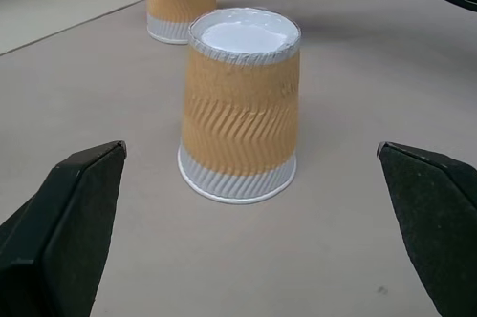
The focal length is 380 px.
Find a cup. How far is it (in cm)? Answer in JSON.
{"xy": [240, 124], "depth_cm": 18.6}
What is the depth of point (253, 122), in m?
0.187
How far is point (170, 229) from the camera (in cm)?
18.7
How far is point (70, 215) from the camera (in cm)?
6.7
